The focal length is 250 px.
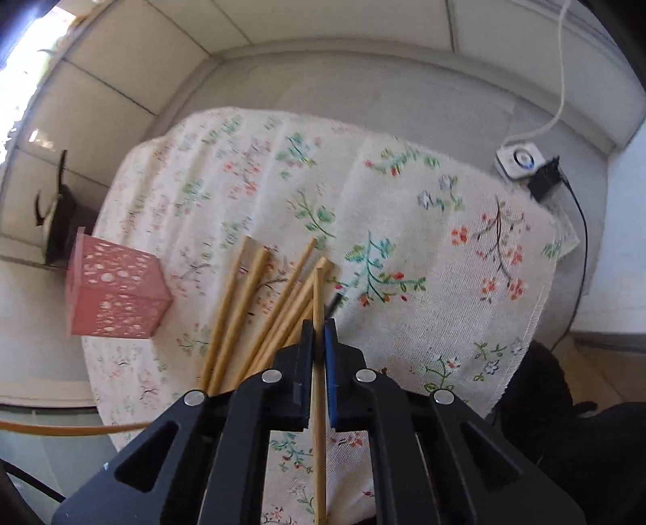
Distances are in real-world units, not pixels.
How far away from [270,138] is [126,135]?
112.7 centimetres

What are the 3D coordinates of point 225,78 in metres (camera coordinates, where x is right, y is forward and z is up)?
(-0.405, 0.797, 0.817)

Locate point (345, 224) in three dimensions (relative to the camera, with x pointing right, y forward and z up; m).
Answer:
(0.016, 0.154, 0.027)

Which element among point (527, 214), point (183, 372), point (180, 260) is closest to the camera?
point (527, 214)

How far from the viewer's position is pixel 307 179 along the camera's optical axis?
0.171 metres

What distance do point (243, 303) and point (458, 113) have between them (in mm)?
536

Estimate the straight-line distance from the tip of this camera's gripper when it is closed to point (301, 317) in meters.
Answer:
0.022

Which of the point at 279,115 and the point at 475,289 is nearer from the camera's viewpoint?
the point at 475,289

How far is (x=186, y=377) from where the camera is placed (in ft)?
0.622

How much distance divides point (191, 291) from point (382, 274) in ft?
0.537

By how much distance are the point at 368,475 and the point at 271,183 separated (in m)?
0.218

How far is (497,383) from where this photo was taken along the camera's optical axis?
10.1 centimetres

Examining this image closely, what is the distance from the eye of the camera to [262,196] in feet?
0.610

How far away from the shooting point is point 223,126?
233 millimetres

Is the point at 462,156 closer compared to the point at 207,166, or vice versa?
the point at 207,166

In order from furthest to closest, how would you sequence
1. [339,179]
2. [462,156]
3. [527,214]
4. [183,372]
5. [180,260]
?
[462,156]
[180,260]
[183,372]
[339,179]
[527,214]

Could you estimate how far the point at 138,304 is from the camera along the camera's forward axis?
184 millimetres

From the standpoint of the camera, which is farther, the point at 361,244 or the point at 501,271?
the point at 361,244

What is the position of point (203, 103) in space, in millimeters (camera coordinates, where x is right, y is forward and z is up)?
(-493, 811, 698)

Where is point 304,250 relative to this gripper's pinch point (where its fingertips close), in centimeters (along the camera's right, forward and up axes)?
(-1.1, 3.1, 4.7)

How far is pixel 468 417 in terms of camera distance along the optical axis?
0.053m

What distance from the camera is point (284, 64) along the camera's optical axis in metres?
0.650

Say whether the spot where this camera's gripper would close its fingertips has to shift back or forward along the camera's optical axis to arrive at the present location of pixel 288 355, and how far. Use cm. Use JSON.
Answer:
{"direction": "back", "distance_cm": 3.7}

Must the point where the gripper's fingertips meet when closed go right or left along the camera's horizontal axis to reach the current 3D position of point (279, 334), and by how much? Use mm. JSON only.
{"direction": "left", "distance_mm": 26}

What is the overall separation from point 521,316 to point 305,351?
117 mm

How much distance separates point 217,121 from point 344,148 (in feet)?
0.601

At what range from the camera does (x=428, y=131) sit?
1.342ft
